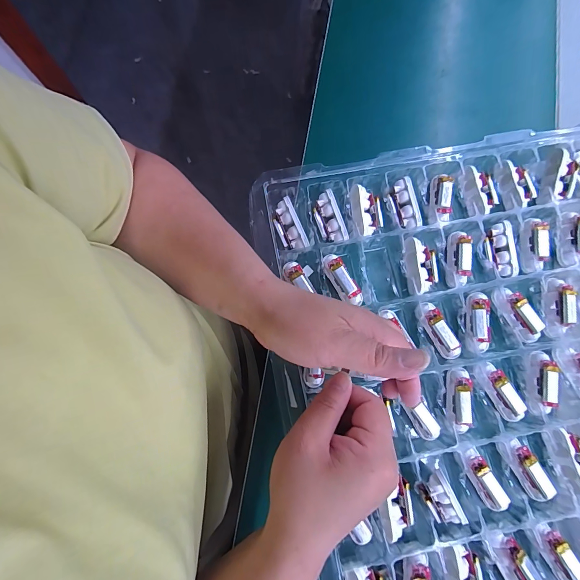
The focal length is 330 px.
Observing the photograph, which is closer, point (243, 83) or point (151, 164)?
point (151, 164)

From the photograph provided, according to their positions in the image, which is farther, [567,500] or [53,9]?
[53,9]

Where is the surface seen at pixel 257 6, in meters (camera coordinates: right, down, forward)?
(-0.126, -1.119, 1.292)

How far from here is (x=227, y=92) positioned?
1.181 m

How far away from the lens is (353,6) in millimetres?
633

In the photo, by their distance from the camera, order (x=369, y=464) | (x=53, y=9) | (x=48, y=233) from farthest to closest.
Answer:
(x=53, y=9)
(x=369, y=464)
(x=48, y=233)

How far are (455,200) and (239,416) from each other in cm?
35.2

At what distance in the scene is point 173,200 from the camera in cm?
27.3

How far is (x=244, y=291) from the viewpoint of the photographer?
9.07 inches

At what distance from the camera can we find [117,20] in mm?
1253

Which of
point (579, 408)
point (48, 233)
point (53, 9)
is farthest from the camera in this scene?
point (53, 9)

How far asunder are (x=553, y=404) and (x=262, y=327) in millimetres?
293

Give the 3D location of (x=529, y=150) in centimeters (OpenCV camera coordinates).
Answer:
(26.6, -15.5, 36.4)

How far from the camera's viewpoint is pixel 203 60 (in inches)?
47.27

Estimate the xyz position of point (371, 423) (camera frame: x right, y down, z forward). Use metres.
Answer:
(0.054, 0.089, 0.218)

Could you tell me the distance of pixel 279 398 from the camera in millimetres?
328

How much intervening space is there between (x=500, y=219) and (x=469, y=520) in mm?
300

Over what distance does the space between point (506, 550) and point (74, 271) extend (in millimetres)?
399

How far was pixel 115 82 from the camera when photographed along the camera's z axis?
46.50 inches

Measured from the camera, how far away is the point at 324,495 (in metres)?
0.198

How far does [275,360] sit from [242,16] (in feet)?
4.883

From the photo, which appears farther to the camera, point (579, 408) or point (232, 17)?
point (232, 17)

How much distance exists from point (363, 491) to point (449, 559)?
0.179 metres
